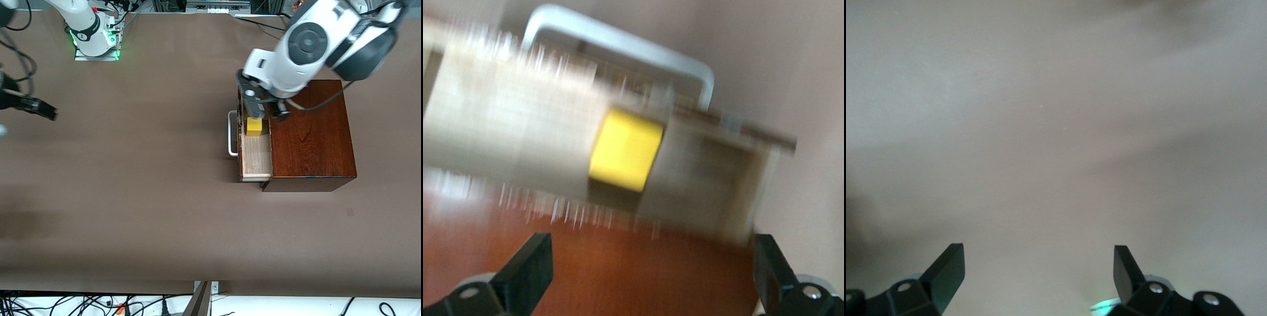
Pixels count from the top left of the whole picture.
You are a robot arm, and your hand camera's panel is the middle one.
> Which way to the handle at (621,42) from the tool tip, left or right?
left
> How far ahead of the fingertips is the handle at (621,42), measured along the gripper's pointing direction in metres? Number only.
0.289
